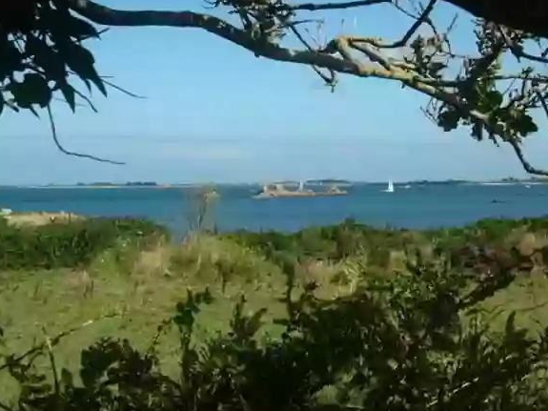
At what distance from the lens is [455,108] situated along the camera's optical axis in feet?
7.86

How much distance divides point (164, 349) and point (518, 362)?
208 centimetres

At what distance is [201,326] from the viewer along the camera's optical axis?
2.79 meters

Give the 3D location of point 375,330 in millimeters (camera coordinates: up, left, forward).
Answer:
(-255, -209, 2044)

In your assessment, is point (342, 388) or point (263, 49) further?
point (263, 49)

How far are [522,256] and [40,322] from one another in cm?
373

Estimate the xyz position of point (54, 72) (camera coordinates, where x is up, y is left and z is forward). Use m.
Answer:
(0.22, 0.37, 1.70)

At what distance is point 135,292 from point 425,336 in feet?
17.0

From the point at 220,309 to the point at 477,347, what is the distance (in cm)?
239

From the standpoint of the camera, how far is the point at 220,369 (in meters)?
2.11

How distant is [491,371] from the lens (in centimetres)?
195

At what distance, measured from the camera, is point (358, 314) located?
206 centimetres

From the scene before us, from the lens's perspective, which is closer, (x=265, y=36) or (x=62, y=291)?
(x=265, y=36)

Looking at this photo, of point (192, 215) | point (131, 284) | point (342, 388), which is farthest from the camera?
point (192, 215)

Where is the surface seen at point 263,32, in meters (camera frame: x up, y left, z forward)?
(0.48, 0.03, 2.75)

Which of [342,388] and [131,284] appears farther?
[131,284]

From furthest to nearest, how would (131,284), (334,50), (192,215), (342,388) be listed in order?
(192,215), (131,284), (334,50), (342,388)

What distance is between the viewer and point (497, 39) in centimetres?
258

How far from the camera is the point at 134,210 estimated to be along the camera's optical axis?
2066cm

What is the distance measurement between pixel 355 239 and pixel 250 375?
6.90 meters

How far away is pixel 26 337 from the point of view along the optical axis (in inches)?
210

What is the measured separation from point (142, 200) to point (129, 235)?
52.5 ft

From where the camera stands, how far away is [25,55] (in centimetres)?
166
